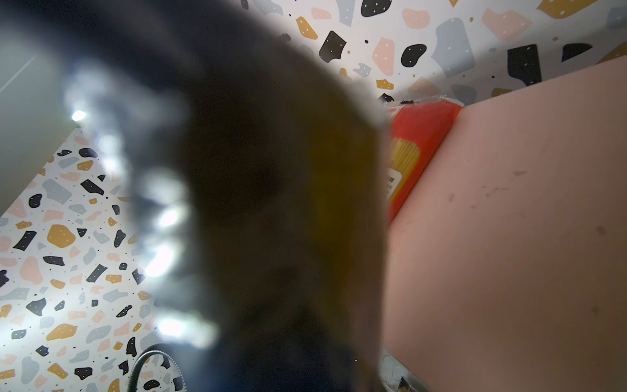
Camera-to-pink board located at x=508, y=237 range? Answer in a sentence. The camera is separated from the pink board located at x=508, y=237 by 4.8in.
What is the depth value of pixel x=397, y=289? Answer in a sentence. The photo places pixel x=397, y=289 at a depth of 6.2in.
Please report the distance between the lens and pixel x=430, y=52. Answer in a sentence. The photo places pixel x=430, y=52 at a depth of 11.5in.
